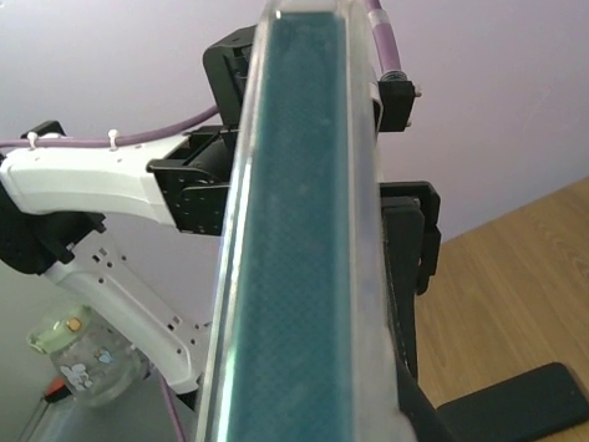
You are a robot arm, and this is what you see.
I'd like the distance from the camera to the spot at pixel (176, 323).
[A] 365 millimeters
[B] 536 millimeters
[B] 536 millimeters

So how far is the spot at pixel (556, 54) from the spot at pixel (30, 28)?
[A] 268 millimeters
[B] 766 millimeters
[C] 453 millimeters
[B] 766 millimeters

Which one's further back, the spot at pixel (278, 365) or the spot at pixel (30, 28)?
[A] the spot at pixel (278, 365)
[B] the spot at pixel (30, 28)
[B] the spot at pixel (30, 28)

Which one is more in the foreground, the spot at pixel (584, 217) or the spot at pixel (425, 230)?
[A] the spot at pixel (584, 217)
[B] the spot at pixel (425, 230)
[B] the spot at pixel (425, 230)

Between the spot at pixel (362, 214) and the spot at pixel (556, 54), which is further from where the shot was taken?
[A] the spot at pixel (556, 54)
[B] the spot at pixel (362, 214)
[A] the spot at pixel (556, 54)

